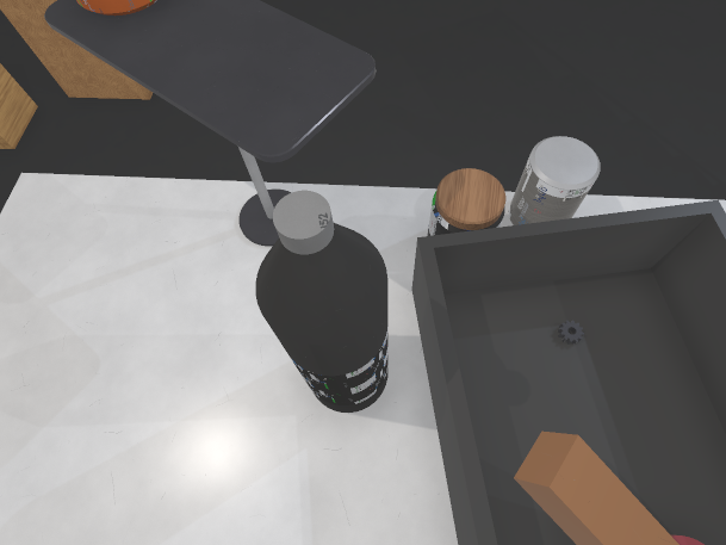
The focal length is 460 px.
[request] What's the camera depth reading for the block at x=590, y=501? Answer in a sentence.
[reply] The camera is 14.4 in from the block at x=590, y=501.
[request] Estimate the distance between the camera and the can at x=554, y=180. Tell me briefly.
[reply] 19.1 in, roughly.
[request] Distance, the bottle at x=327, y=303 to the point at x=481, y=313? Tell me briefly.
[reply] Just about 12.2 in.
